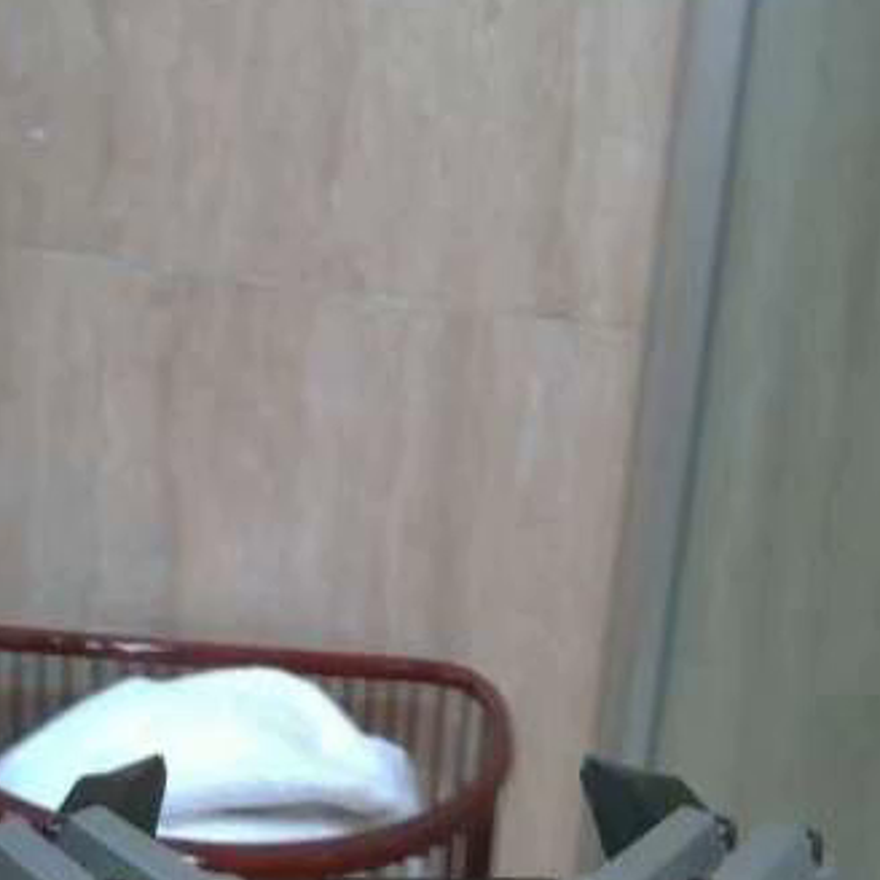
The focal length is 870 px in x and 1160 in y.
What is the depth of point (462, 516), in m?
0.661
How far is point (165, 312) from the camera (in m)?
0.617
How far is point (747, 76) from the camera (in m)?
0.608
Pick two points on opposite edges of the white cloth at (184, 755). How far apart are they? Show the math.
Actual size: about 26.9 cm
Edges: (1, 755), (406, 755)
Size in pixels = 406 - 1 = 405 px
